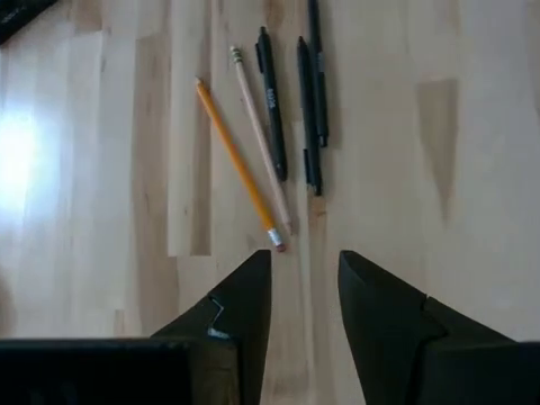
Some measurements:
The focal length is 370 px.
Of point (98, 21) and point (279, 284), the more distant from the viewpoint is point (98, 21).
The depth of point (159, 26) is 15 in.
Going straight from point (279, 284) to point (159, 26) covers 11 in.
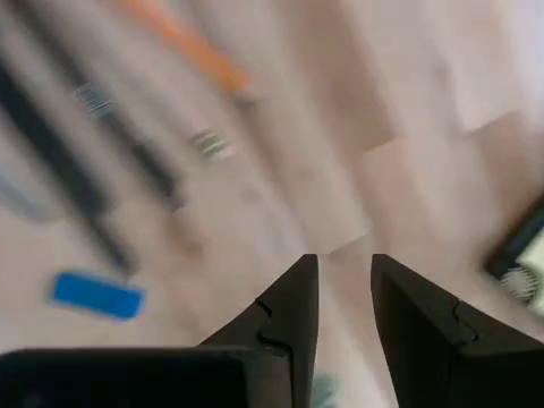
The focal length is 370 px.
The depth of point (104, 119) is 9 in.
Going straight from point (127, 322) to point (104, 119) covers 5 in.
